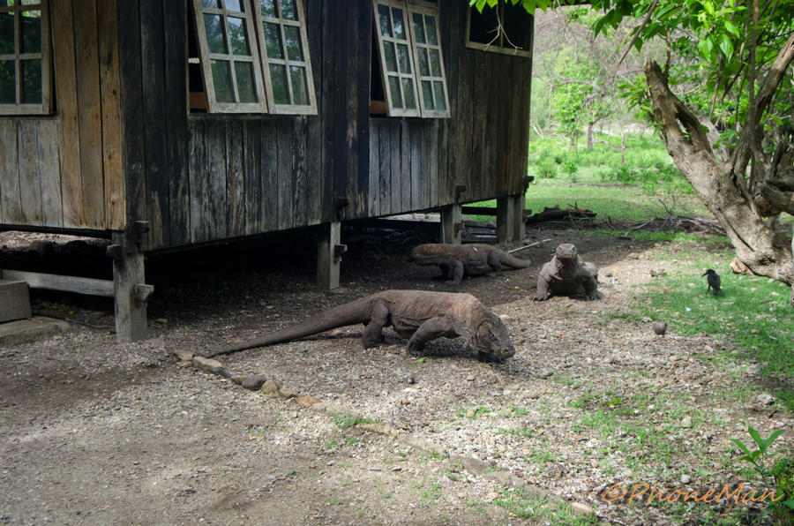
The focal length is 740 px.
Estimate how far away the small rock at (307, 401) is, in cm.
540.2
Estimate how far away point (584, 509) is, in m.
3.881
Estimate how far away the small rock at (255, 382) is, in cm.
574.2
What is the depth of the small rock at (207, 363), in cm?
624.2
